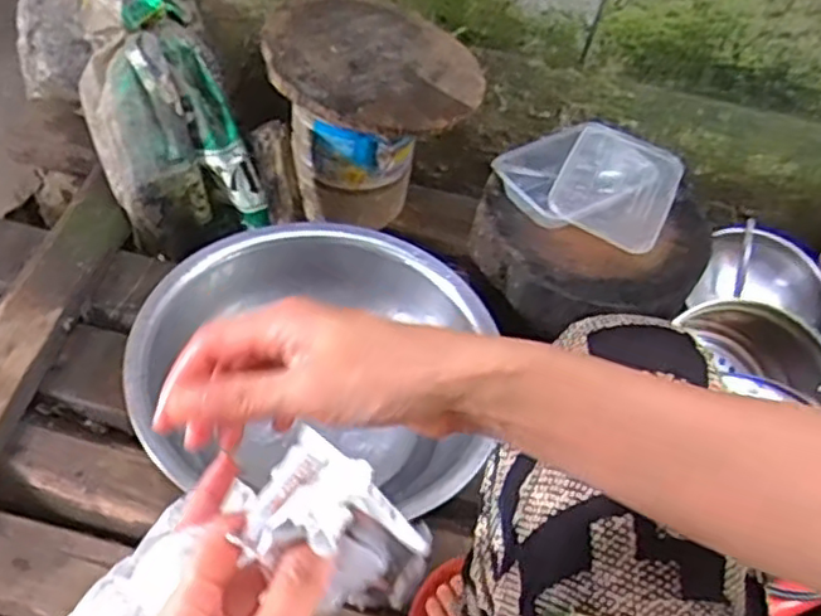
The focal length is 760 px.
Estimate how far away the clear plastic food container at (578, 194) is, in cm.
87.3
